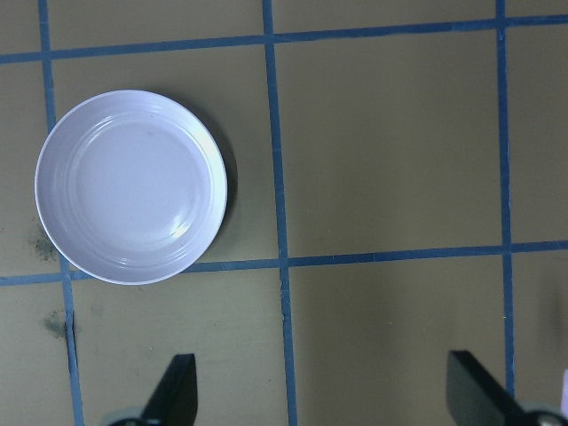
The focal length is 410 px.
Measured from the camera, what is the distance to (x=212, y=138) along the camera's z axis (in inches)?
16.27

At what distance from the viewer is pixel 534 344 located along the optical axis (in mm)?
444

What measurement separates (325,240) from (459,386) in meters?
0.309

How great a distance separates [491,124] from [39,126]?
0.482m

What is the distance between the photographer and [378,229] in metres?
0.440

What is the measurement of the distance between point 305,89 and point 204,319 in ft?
0.892

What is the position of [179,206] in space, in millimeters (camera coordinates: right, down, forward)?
(-117, -4, 441)

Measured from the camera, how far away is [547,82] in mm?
428

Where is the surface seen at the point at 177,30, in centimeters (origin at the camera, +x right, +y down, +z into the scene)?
(-11.8, -19.0, 43.3)

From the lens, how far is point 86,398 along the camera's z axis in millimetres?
457

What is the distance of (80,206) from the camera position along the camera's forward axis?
44.0cm

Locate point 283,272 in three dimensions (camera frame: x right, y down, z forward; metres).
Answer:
(-0.006, 0.068, 0.445)

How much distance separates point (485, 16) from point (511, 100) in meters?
0.092

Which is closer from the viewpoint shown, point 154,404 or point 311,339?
point 154,404

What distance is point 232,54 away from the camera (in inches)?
17.07

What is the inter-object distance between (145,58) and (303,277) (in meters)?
0.288

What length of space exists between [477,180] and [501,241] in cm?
7.1

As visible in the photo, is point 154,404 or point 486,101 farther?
point 486,101

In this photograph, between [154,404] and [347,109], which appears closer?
[154,404]

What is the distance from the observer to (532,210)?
43.6 centimetres

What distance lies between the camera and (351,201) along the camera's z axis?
43.9cm
